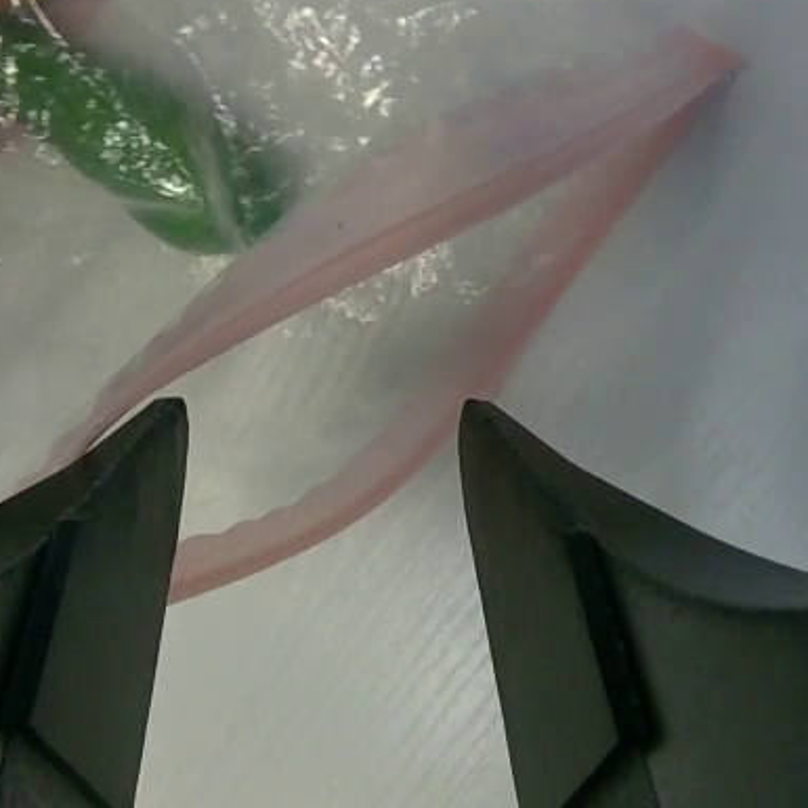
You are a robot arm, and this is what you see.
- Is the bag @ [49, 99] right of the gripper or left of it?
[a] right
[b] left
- b
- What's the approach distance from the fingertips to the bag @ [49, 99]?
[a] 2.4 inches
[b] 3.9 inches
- b
